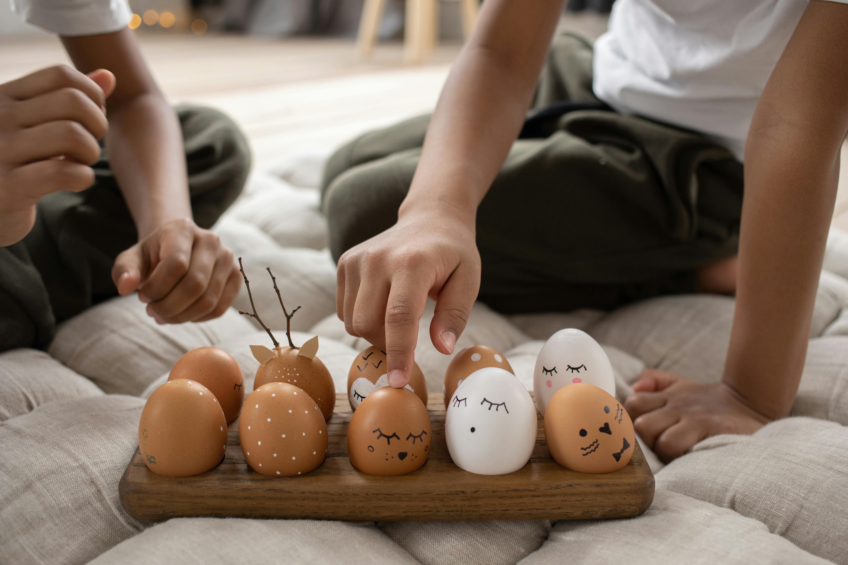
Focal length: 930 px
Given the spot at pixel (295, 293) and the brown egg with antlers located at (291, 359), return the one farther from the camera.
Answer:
spot at pixel (295, 293)
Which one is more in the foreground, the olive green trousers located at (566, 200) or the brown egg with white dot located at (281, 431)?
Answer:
brown egg with white dot
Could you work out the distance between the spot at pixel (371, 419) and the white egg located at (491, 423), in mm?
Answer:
59
